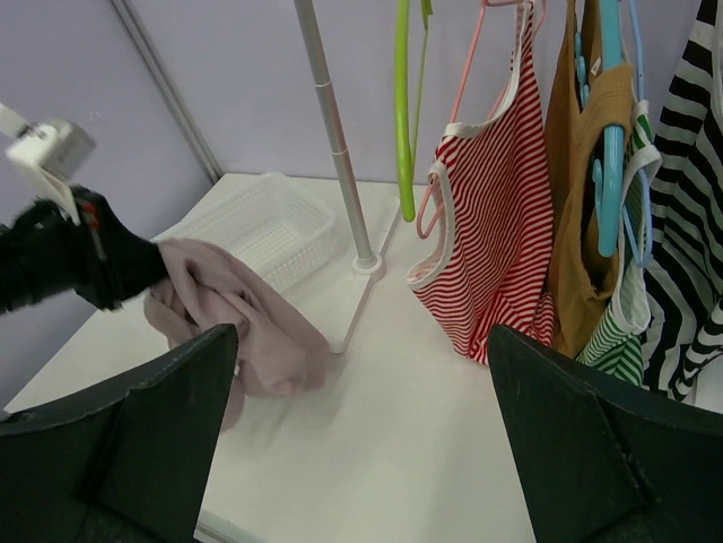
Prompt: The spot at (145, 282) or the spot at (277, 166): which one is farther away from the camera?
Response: The spot at (277, 166) is more distant.

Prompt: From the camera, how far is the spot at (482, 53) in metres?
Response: About 0.696 m.

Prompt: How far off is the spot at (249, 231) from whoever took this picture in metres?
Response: That's 0.930 m.

